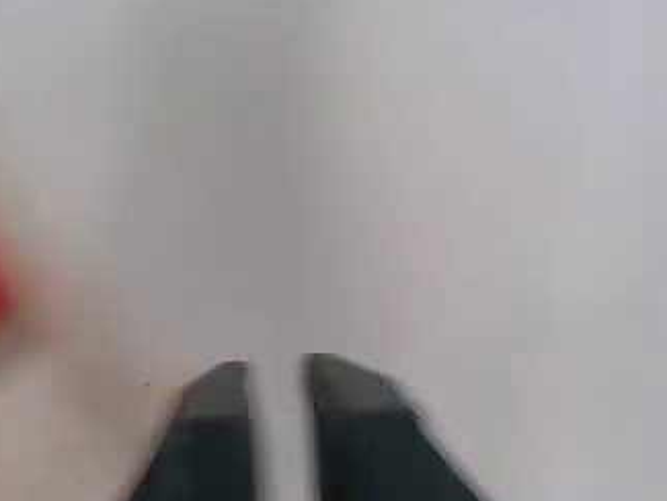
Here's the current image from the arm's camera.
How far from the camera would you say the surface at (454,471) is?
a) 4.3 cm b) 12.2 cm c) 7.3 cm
c
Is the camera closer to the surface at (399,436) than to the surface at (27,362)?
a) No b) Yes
b
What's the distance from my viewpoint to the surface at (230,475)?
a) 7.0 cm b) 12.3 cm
a
